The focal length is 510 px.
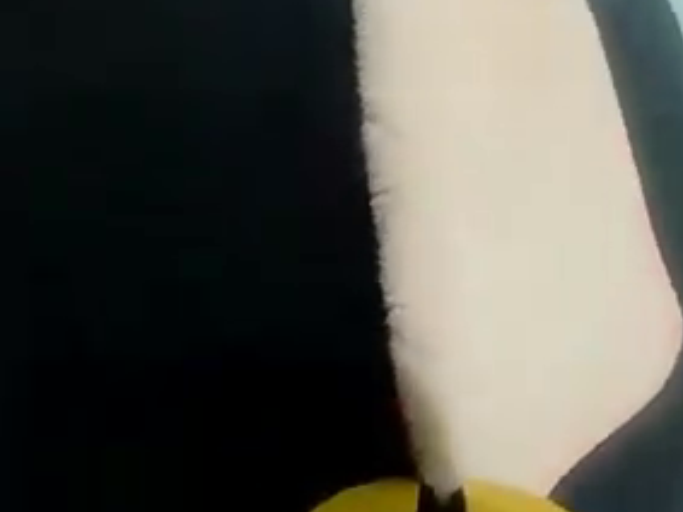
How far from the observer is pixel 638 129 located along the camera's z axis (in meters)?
0.278

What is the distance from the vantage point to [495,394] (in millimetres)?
134

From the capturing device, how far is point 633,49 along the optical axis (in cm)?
30.9

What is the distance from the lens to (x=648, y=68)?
319mm

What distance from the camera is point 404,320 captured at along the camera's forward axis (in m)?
0.125

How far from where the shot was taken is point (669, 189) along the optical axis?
29.0cm

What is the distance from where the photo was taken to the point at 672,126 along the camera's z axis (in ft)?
1.059

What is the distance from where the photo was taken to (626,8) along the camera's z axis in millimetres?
323

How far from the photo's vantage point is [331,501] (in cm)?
9.9
